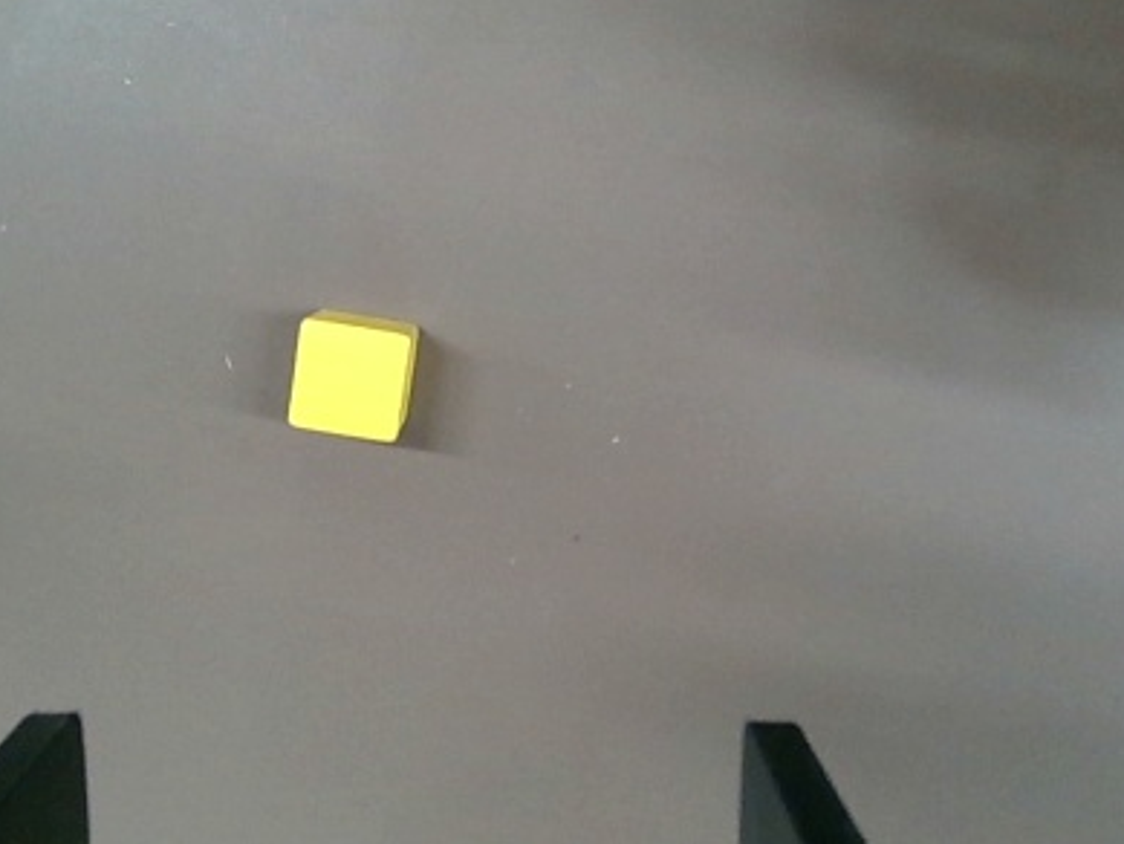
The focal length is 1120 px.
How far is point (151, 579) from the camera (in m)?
0.572
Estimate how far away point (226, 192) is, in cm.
54.3
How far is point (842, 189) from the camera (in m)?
0.530
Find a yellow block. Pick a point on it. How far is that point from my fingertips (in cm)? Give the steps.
Where the fingertips would meet: at (424, 750), depth ≈ 16.4 cm
Yellow block: at (353, 374), depth ≈ 50.1 cm
Ahead = object depth - fingertip depth = 50.1 - 16.4 = 33.7 cm
Right of the fingertips ≈ -5.4 cm
Down from the fingertips ≈ -4.6 cm
Distance = √(ahead² + right² + down²) = √(33.7² + (-5.4)² + (-4.6)²) = 34.4 cm
